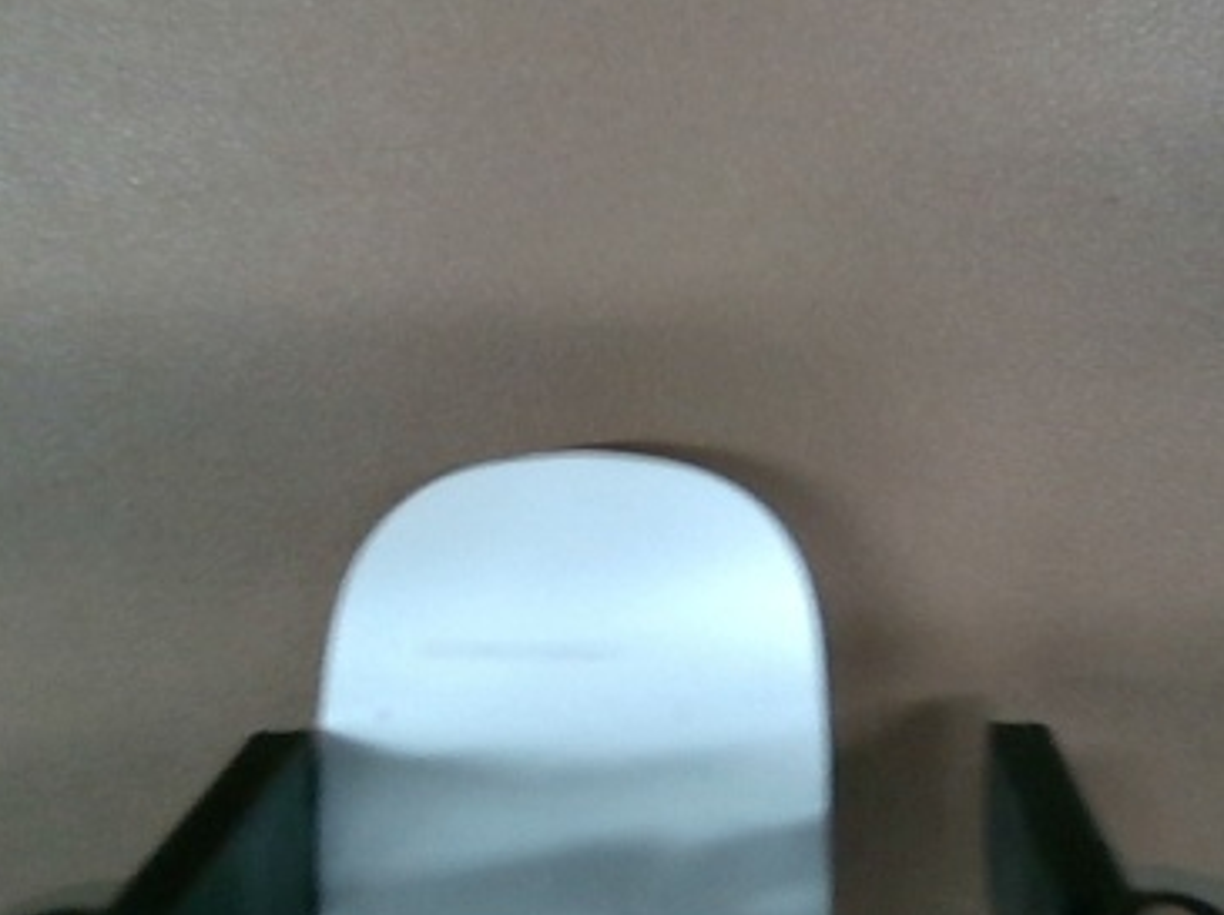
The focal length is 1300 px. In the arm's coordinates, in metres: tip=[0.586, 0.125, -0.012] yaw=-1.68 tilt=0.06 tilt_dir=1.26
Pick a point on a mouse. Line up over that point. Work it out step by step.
Mouse: pixel (581, 698)
Where the gripper would land: (656, 767)
Gap right in the image ≈ -0.003 m
Gap up in the image ≈ 0.020 m
Image right, in the arm's axes = (cos(yaw), sin(yaw)) = (cos(-1.68), sin(-1.68)) = (-0.109, -0.994)
Image up, in the arm's axes = (-sin(yaw), cos(yaw)) = (0.994, -0.109)
Move = gap right × image right + gap up × image up = -0.003 × (-0.109, -0.994) + 0.020 × (0.994, -0.109) = (0.020, 0.001) m
Target = tip + move = (0.586, 0.125) + (0.020, 0.001) = (0.606, 0.126) m
Length of the move = √(0.020² + 0.001²) = 0.02002 m
Lined up before the move (within 0.02 m)? 0.02002 ≥ 0.02, so no
